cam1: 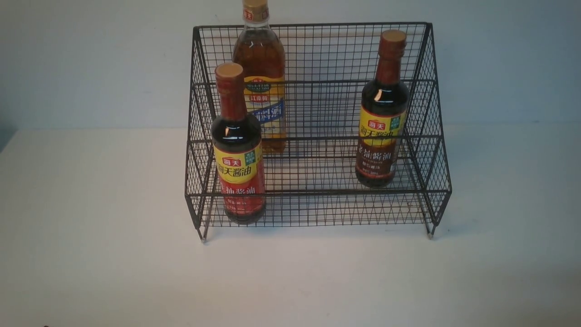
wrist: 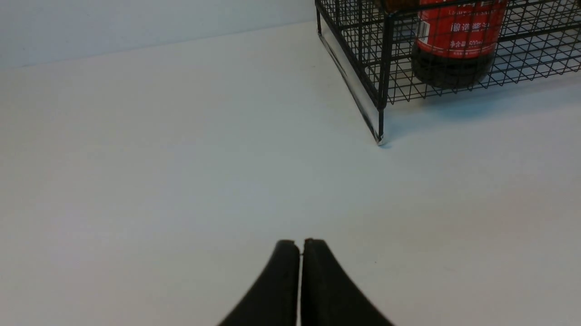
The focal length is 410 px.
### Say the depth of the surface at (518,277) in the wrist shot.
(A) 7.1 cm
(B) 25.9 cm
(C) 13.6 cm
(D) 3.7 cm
(B) 25.9 cm

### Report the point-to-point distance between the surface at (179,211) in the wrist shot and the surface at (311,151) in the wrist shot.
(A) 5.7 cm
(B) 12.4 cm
(B) 12.4 cm

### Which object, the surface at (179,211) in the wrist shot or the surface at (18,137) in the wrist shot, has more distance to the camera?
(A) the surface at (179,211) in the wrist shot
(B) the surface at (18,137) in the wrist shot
(B) the surface at (18,137) in the wrist shot

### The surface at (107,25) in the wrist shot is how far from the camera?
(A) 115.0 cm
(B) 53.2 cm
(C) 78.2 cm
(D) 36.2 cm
(B) 53.2 cm

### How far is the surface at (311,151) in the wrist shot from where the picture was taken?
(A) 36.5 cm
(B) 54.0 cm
(A) 36.5 cm

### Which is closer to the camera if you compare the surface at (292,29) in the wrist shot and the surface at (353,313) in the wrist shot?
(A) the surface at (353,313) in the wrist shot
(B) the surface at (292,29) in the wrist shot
(A) the surface at (353,313) in the wrist shot

